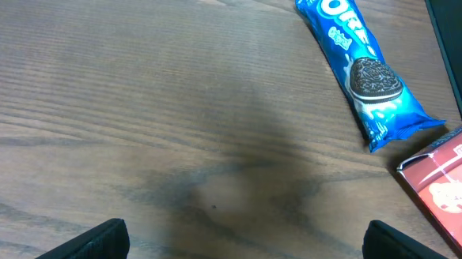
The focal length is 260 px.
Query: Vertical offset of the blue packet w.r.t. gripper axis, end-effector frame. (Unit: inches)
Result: up: 0.2 inches
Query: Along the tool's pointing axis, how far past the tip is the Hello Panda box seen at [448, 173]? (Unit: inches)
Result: about 3.1 inches
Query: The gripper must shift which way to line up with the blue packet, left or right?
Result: right
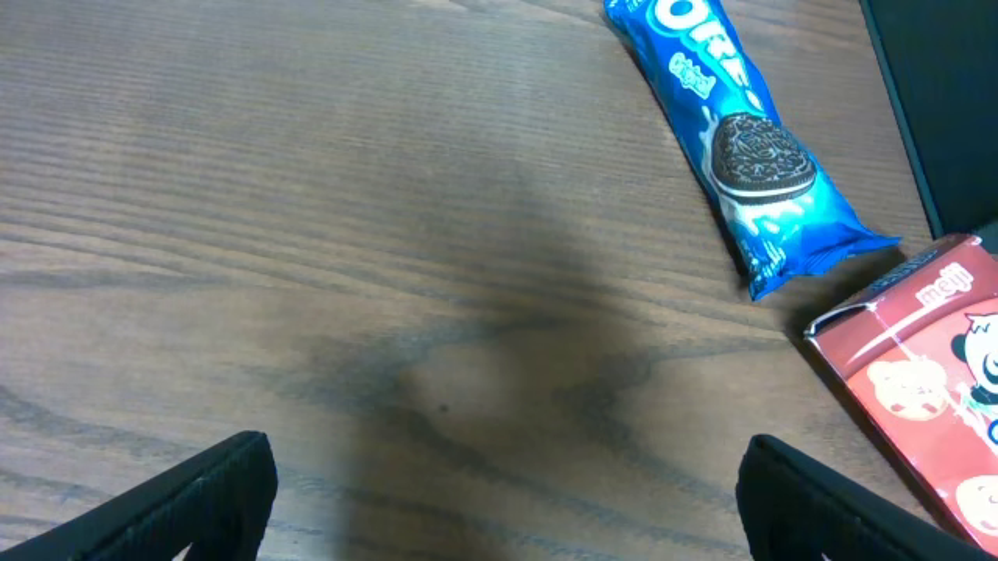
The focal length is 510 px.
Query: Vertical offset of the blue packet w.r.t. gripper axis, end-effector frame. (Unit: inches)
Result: up: 0.2 inches
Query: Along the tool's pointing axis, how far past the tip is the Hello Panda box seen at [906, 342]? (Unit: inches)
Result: about 3.1 inches
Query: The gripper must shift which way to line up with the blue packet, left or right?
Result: right
